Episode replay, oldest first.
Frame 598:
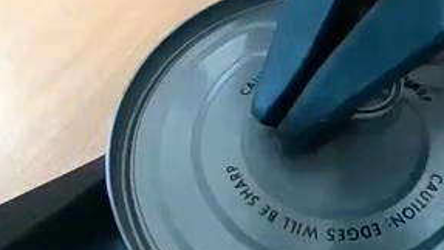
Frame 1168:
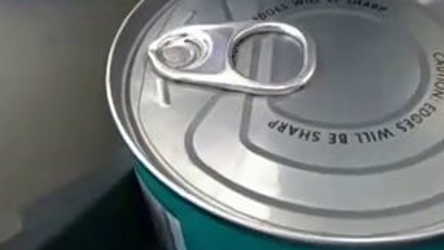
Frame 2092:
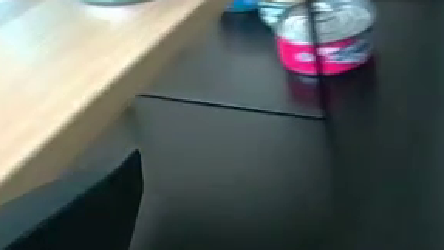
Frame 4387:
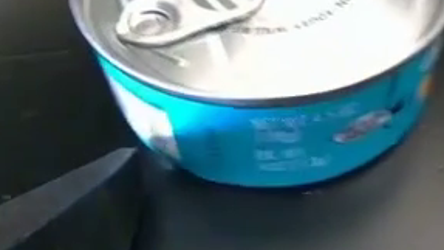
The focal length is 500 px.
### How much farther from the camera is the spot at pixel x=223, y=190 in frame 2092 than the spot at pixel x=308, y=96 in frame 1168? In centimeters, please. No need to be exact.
26 cm.

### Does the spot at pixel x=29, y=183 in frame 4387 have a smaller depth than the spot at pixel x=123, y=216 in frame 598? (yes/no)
No.

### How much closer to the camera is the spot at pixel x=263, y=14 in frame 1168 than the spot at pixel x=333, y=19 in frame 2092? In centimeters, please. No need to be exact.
32 cm.

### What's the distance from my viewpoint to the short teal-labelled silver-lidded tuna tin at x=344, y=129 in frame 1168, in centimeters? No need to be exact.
8 cm.

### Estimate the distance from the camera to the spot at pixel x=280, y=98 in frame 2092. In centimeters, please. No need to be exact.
40 cm.

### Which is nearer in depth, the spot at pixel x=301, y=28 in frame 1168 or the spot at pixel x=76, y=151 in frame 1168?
The spot at pixel x=301, y=28 in frame 1168.

